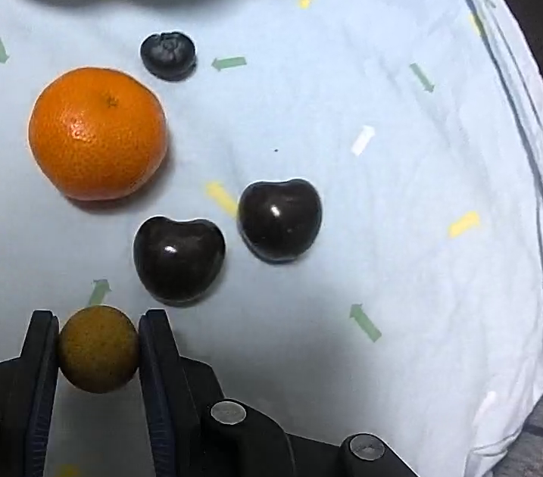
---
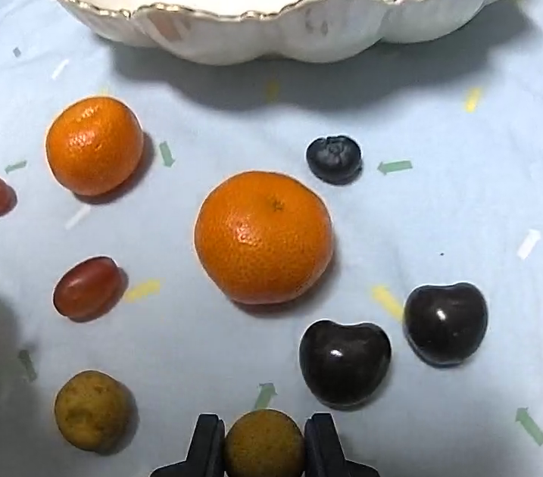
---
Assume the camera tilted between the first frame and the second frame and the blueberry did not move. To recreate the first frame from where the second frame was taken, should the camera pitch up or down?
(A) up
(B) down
B
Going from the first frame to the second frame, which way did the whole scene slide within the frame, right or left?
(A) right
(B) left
A
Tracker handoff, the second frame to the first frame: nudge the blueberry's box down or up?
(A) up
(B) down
A
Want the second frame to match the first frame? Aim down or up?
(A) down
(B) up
A
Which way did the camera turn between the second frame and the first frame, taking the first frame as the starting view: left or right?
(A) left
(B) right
A
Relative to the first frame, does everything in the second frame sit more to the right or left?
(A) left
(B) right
B
